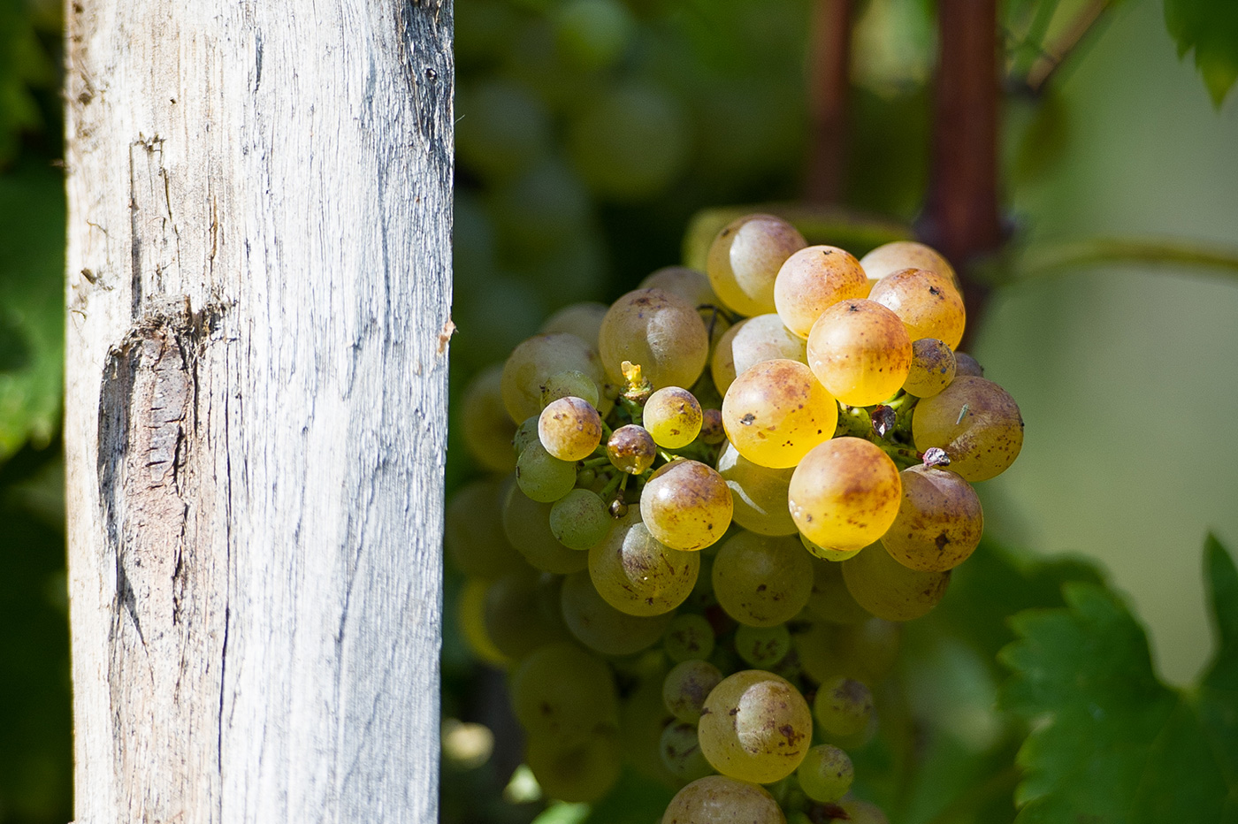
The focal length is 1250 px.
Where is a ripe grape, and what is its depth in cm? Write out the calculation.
Location: (755, 727)
Opposite edges: (705, 702), (806, 751)
Apparent size = √((806 − 705)² + (751 − 702)²) = 112 px
Real size ≈ 1.4 cm
Depth = focal length × real size ÷ apparent size = 1250 × 1.4 ÷ 112 = 15.6 cm
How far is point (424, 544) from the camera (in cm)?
14.0
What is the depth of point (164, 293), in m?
0.150
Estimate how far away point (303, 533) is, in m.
0.138
